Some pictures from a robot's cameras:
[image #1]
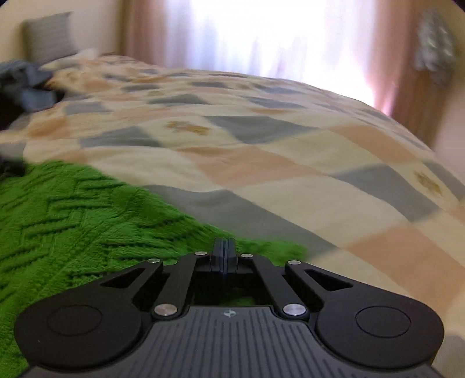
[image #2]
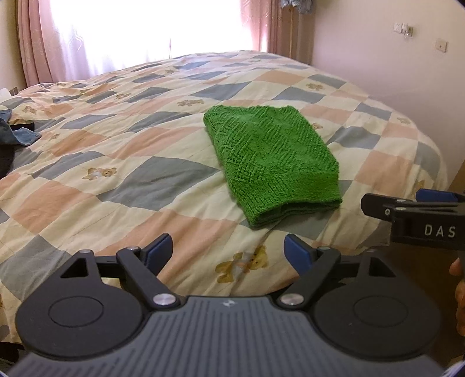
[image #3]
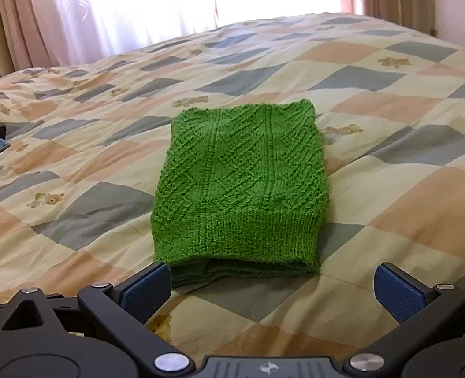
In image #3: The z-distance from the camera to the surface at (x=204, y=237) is 0.301 m.
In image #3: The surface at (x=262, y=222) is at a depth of 0.304 m.
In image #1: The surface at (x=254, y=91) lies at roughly 0.752 m from the camera.
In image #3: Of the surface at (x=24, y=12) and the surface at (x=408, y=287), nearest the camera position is the surface at (x=408, y=287).
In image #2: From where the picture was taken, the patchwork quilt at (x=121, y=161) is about 0.417 m away.
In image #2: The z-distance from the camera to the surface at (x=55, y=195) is 0.324 m.
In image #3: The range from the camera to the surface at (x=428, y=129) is 0.435 m.
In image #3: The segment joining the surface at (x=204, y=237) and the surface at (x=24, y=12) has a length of 2.358 m.
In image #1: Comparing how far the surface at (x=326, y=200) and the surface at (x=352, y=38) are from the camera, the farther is the surface at (x=352, y=38).
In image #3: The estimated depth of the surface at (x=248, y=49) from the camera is 1.043 m.
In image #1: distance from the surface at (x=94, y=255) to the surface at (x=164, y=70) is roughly 1.236 m
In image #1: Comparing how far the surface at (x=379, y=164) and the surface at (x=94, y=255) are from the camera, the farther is the surface at (x=379, y=164).
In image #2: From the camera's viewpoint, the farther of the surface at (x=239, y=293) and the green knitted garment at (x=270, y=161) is the green knitted garment at (x=270, y=161).
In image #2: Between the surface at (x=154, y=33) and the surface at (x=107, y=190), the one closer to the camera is the surface at (x=107, y=190).
